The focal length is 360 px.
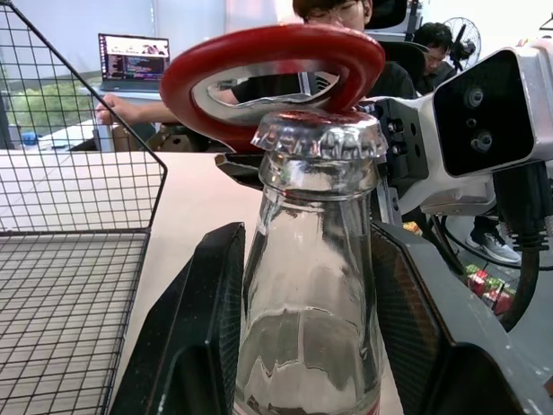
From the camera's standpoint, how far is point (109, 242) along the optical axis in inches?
13.70

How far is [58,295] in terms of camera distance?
0.902ft

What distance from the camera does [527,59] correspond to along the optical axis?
0.433 ft

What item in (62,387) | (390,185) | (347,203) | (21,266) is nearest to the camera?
(347,203)

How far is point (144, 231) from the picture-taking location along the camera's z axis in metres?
0.361

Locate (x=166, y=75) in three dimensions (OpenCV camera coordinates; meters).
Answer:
(-0.022, -0.026, 0.069)

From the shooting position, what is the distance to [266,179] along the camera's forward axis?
8.8 cm

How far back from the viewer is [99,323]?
0.822 feet

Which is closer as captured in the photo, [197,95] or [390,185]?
[197,95]

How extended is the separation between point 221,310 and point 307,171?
0.116ft

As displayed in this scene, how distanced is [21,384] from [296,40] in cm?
24.9

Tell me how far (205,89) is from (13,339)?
0.836ft

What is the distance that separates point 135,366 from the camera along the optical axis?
0.196ft

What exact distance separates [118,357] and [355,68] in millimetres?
232

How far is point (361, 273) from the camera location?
88 millimetres

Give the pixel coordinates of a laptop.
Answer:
[131,60]

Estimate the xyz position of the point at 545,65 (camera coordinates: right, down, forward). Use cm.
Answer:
(10.4, -5.5, 13.6)

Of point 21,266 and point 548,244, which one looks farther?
point 21,266
